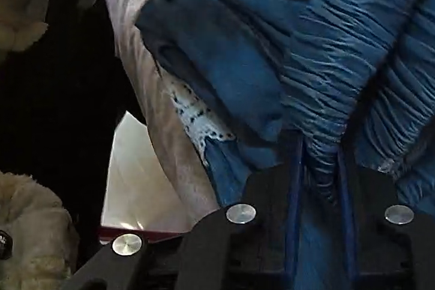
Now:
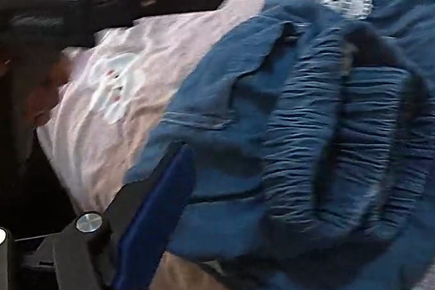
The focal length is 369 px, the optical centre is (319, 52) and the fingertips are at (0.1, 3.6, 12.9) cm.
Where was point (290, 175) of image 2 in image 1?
[319, 99]
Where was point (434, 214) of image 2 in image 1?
out of view
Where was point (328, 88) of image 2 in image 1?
out of view
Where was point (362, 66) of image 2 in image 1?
out of view
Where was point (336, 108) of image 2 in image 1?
[400, 25]
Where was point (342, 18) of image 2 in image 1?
out of view
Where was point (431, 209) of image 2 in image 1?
out of view
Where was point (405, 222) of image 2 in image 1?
[421, 197]
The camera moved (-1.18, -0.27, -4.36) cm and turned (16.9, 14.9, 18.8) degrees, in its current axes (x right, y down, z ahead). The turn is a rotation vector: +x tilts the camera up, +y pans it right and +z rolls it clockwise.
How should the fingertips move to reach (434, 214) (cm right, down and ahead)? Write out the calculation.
In image 1: out of view, so can't triangulate
Estimated depth ~ 15.9 cm
Right of the camera ~ 5.6 cm
Down from the camera ~ 7.8 cm
From the fingertips = (right, down, depth) - fingertips = (5.6, 7.8, 15.9) - (0.1, 3.6, 12.9) = (5.5, 4.2, 3.0) cm
Between the fingers? no
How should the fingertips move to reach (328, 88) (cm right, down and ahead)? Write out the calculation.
In image 1: out of view, so can't triangulate
Estimated depth ~ 16.3 cm
Right of the camera = (x - centre x) * depth / focal length = (328 - 319) * 16.3 / 369 = 0.4 cm
Down from the camera = (y - centre y) * depth / focal length = (88 - 52) * 16.3 / 369 = 1.6 cm
From the fingertips = (right, down, depth) - fingertips = (0.4, 1.6, 16.3) - (0.1, 3.6, 12.9) = (0.3, -2.0, 3.4) cm
Between the fingers? no
